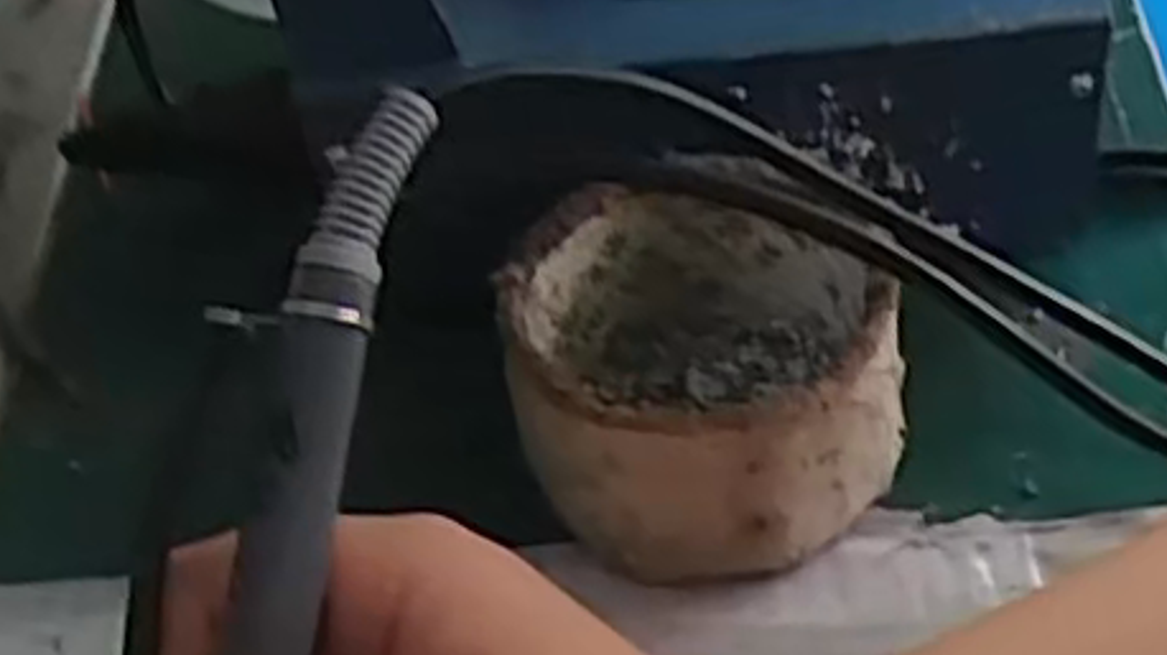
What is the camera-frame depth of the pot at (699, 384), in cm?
35.7
